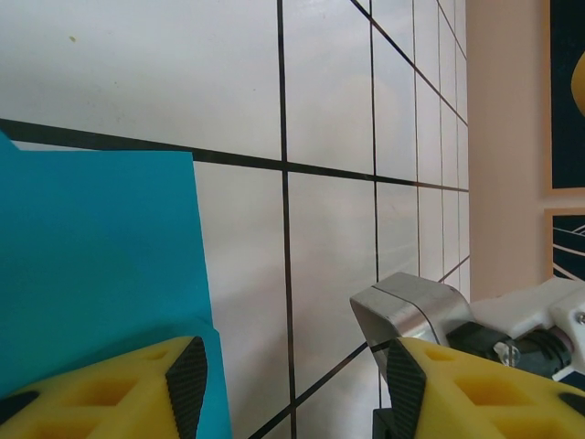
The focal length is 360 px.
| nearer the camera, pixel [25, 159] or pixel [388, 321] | pixel [25, 159] |
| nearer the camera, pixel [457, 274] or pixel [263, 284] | pixel [263, 284] |
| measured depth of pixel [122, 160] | 8.9 cm |
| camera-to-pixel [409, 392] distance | 8.0 cm |
